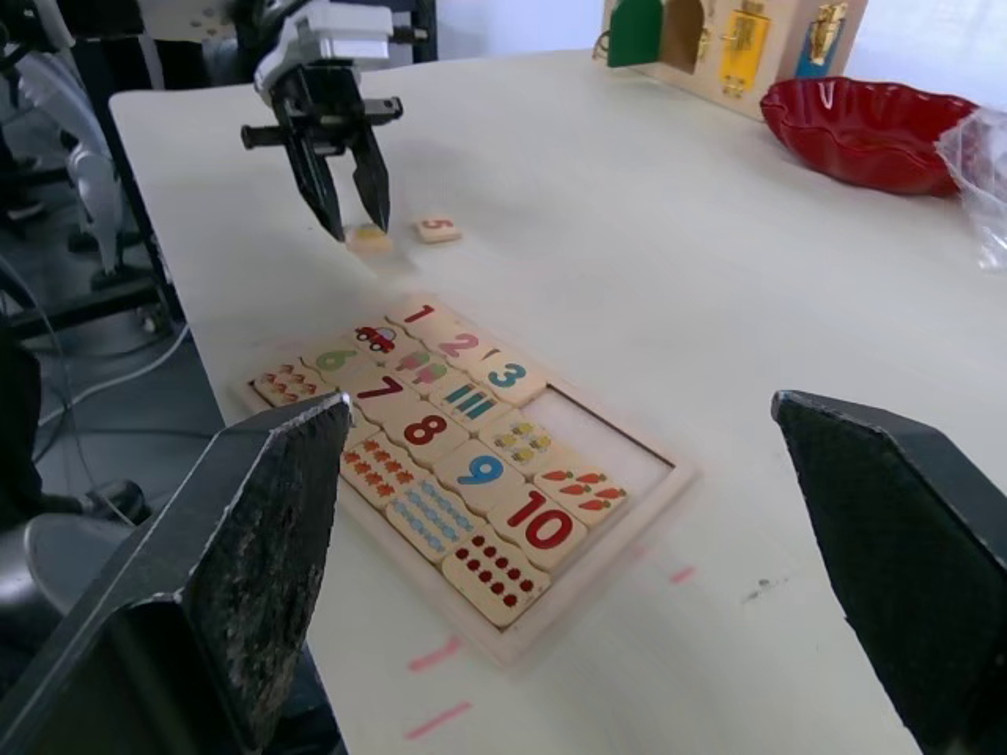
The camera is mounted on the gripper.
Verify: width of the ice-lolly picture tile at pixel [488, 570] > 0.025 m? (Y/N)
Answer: Y
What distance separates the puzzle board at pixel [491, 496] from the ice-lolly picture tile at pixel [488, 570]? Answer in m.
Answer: approx. 0.035 m
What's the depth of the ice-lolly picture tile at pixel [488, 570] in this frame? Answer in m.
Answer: approx. 0.235 m
